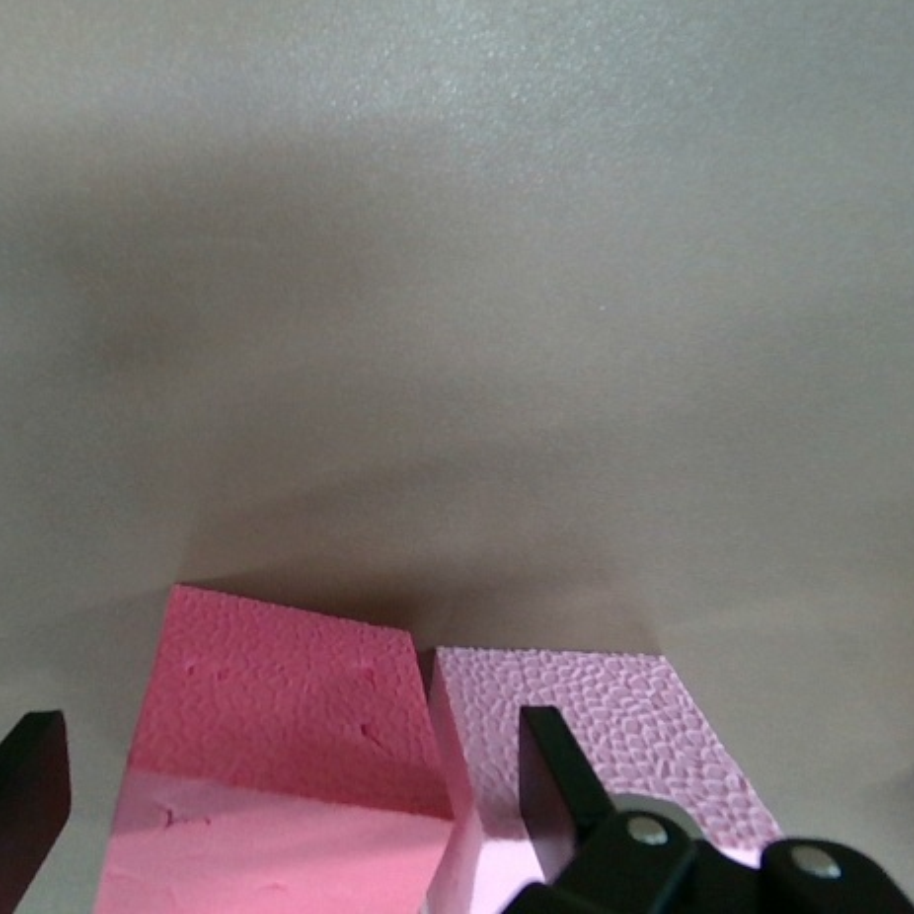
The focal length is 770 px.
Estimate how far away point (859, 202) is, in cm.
15.5
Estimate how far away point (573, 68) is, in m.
0.144
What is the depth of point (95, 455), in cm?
16.7
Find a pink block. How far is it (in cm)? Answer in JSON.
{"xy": [285, 786], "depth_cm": 13.4}
